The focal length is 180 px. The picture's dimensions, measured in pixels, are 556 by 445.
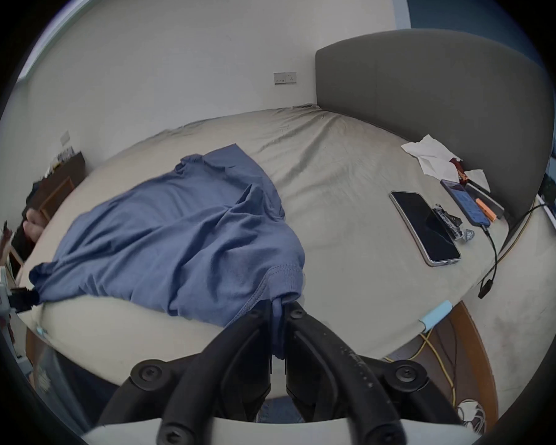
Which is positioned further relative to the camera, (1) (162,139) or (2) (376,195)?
(1) (162,139)

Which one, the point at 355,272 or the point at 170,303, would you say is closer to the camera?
the point at 170,303

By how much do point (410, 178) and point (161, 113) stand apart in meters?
1.596

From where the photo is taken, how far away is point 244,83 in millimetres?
1038

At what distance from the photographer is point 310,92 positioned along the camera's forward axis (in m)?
1.161

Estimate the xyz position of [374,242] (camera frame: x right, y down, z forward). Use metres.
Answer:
(0.123, 0.025, 0.199)

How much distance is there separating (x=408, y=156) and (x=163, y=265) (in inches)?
24.21

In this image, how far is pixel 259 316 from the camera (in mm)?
80

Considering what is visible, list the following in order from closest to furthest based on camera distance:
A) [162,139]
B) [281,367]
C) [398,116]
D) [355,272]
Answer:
[281,367] < [355,272] < [398,116] < [162,139]

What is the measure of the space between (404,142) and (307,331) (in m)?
0.723

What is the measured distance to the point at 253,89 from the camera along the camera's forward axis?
1081mm

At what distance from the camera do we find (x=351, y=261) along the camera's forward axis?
18.4 centimetres

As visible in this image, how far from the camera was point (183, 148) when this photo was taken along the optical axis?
0.586 m

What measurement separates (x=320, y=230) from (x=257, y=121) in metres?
0.784

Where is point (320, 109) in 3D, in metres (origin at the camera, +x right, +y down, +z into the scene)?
(0.297, -0.805, 1.058)

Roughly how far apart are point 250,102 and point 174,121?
620 millimetres

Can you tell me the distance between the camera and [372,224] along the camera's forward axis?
0.224m

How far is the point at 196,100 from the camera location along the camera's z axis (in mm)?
1037

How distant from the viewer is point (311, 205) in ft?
0.850

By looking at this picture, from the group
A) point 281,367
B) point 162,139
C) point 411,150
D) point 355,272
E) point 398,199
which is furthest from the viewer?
point 162,139

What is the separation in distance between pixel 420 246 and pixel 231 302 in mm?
238

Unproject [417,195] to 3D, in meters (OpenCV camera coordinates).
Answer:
(0.263, -0.053, 0.260)

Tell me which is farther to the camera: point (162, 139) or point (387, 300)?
point (162, 139)
